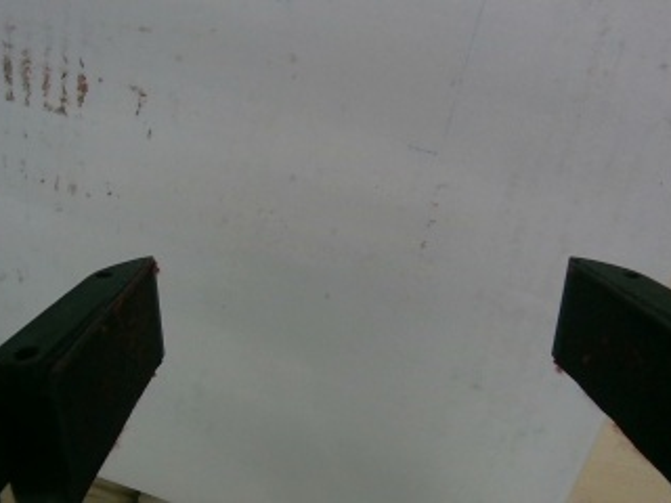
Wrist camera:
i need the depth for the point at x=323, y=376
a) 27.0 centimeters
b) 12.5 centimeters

a)

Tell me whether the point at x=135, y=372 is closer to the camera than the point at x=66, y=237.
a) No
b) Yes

b)

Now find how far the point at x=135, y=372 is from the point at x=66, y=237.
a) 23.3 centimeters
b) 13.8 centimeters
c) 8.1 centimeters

a)

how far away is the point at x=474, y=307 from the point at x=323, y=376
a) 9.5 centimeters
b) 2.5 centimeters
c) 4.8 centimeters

a)

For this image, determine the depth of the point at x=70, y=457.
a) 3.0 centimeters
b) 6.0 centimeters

b)

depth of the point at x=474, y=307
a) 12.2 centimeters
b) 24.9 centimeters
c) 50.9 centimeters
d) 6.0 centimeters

b)

